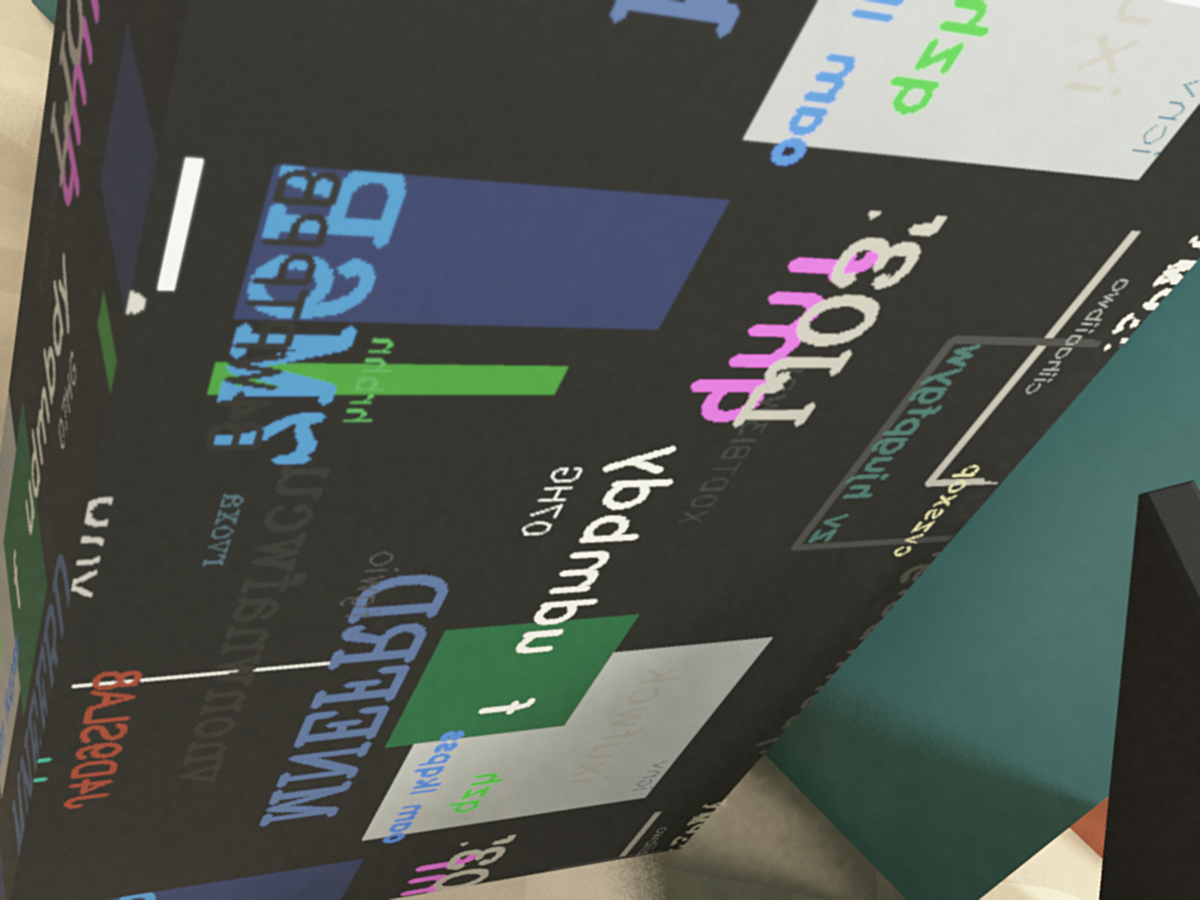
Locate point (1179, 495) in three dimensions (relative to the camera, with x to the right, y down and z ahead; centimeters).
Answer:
(8.2, 0.6, 20.7)

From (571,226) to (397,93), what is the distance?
30 mm

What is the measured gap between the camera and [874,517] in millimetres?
243

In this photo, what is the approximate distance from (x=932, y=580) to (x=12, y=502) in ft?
0.609

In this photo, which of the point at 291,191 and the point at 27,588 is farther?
the point at 27,588

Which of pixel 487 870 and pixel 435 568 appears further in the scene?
pixel 487 870

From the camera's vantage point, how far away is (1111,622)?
29.1 centimetres

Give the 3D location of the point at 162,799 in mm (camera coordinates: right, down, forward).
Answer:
(-72, 57, 240)

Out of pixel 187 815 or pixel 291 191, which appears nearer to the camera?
pixel 291 191

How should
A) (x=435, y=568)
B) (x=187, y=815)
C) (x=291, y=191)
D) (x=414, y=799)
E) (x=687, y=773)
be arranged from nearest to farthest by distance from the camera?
(x=291, y=191) < (x=435, y=568) < (x=187, y=815) < (x=414, y=799) < (x=687, y=773)

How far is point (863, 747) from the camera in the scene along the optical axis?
0.347 metres

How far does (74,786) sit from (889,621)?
17.8 centimetres

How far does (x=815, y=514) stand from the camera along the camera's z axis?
0.236 meters

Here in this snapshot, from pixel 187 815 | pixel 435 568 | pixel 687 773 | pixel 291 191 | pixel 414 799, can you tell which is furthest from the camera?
pixel 687 773

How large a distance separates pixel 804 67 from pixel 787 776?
9.67 inches

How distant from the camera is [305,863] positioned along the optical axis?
0.279 metres

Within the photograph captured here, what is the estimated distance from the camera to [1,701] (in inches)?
10.11

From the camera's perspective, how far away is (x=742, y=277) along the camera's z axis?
18.2 cm

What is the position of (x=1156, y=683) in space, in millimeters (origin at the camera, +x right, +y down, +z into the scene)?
(87, 37, 229)

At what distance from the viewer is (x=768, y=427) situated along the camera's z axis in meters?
0.211

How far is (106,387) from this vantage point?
164 mm

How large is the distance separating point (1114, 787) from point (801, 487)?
0.347 feet
